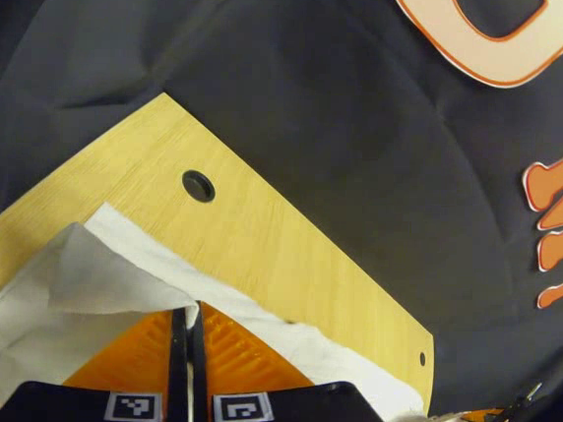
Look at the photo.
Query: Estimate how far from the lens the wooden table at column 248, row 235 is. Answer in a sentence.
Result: Relative to the camera, the wooden table at column 248, row 235 sits at a depth of 18.9 inches.
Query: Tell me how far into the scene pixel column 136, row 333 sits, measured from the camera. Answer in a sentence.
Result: The distance from the camera to pixel column 136, row 333 is 4.1 inches.
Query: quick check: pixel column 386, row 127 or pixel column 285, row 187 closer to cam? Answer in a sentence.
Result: Weighing pixel column 386, row 127 against pixel column 285, row 187 for camera distance, the nearer is pixel column 386, row 127.
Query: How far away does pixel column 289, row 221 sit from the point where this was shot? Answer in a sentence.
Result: The distance between the camera and pixel column 289, row 221 comes out to 23.8 inches.
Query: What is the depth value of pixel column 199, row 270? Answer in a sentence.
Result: Measured from the camera, pixel column 199, row 270 is 14.4 inches away.
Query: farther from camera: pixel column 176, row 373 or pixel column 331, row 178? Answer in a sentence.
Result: Of the two, pixel column 176, row 373 and pixel column 331, row 178, the farther is pixel column 331, row 178.
